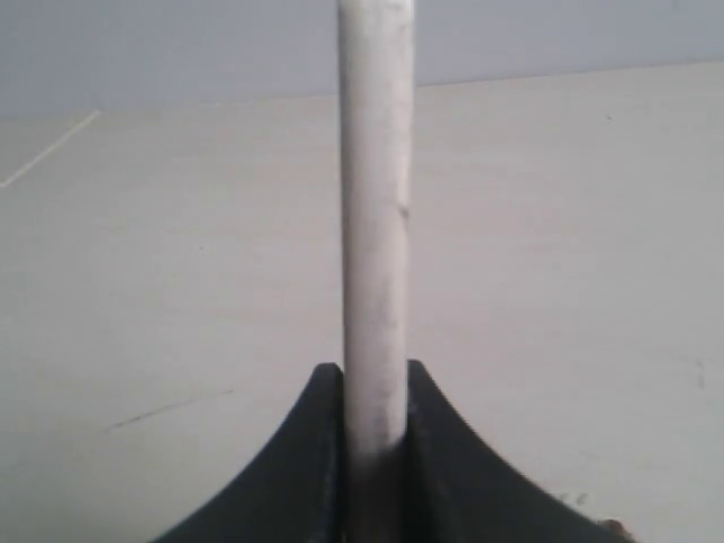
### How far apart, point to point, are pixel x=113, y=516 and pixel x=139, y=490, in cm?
1.4 cm

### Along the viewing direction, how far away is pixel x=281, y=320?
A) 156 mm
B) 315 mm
B)

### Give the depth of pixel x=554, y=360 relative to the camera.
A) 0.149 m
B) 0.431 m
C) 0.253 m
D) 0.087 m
C)

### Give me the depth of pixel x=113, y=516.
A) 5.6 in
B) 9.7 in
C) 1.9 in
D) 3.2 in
B)

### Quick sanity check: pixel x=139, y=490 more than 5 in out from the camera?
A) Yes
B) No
A)

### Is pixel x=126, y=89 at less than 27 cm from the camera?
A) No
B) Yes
A)

